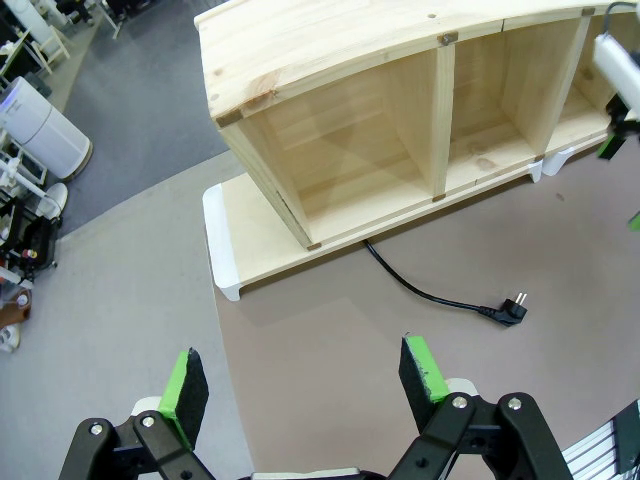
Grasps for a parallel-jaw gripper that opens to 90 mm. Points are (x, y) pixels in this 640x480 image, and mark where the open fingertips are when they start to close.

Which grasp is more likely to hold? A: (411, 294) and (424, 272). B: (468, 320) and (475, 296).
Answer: B

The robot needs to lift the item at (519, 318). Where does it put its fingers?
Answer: [[472, 322], [482, 298]]

